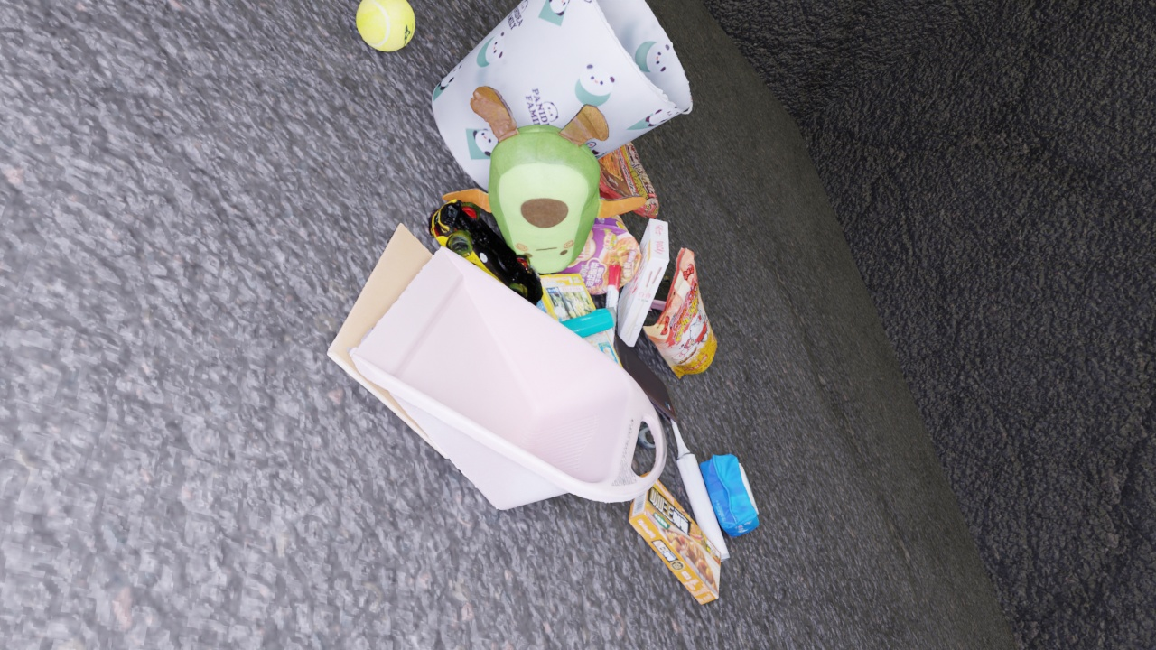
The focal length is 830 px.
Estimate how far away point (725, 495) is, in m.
1.06
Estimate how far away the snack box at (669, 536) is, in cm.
97.8
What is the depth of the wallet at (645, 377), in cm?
108.7
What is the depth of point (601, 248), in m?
1.04
